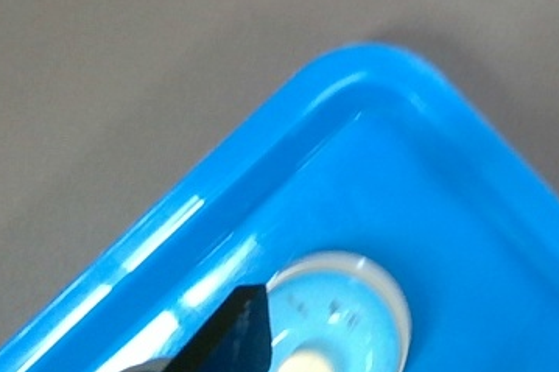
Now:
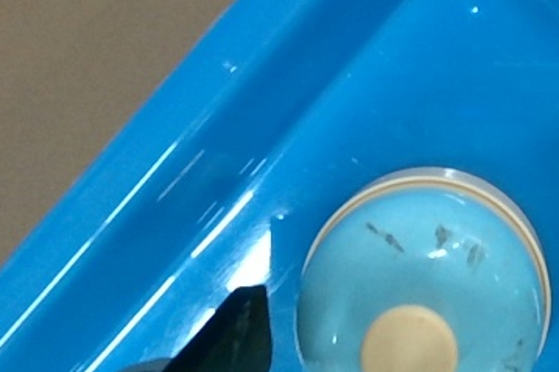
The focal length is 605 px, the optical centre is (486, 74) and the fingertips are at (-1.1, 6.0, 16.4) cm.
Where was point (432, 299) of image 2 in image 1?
[322, 348]
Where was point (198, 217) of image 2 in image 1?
[179, 277]
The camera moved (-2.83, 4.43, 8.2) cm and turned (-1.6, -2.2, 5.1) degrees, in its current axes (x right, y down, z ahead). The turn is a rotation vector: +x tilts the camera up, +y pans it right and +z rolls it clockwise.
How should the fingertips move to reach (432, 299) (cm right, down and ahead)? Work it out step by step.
Same point in image 1: (322, 348)
Lens distortion: small
Without the rotation = (322, 348) rotated by (1.6, 2.2, -5.1) degrees = (372, 338)
Disparity in x = 372 - 432 = -60 px
Pixels from centre = 372 - 486 = -114 px
Depth = (focal length · move right - pixels from centre · move ahead) / disparity = (605 · (-2.83) - (-114) · 8.2) / (-60) = (-1712.15 - (-934.8)) / (-60) = -777.35 / (-60) = 13.0 cm
Right of the camera = (x - centre x) · depth / focal length = (432 - 486) · 13.0 / 605 = -1.2 cm
Down from the camera = (y - centre y) · depth / focal length = (299 - 74) · 13.0 / 605 = 4.8 cm
Offset = (right, down, depth) - fingertips = (-1.2, 4.8, 13.0) - (-1.1, 6.0, 16.4) = (-0.1, -1.2, -3.4) cm
Between the fingers? maybe
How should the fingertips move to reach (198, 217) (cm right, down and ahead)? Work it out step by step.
Same point in image 1: (179, 277)
Lens distortion: small
Without the rotation = (179, 277) rotated by (1.6, 2.2, -5.1) degrees = (228, 280)
Disparity in y = 280 - 217 = 63 px
Pixels from centre = 280 - 74 = 206 px
Depth = (focal length · move down - pixels from centre · move ahead) / disparity = (605 · 4.43 - 206 · 8.2) / 63 = (2680.15 - 1689.2) / 63 = 990.95 / 63 = 15.7 cm
Right of the camera = (x - centre x) · depth / focal length = (198 - 486) · 15.7 / 605 = -7.5 cm
Down from the camera = (y - centre y) · depth / focal length = (217 - 74) · 15.7 / 605 = 3.7 cm
Offset = (right, down, depth) - fingertips = (-7.5, 3.7, 15.7) - (-1.1, 6.0, 16.4) = (-6.4, -2.3, -0.7) cm
Between the fingers? no
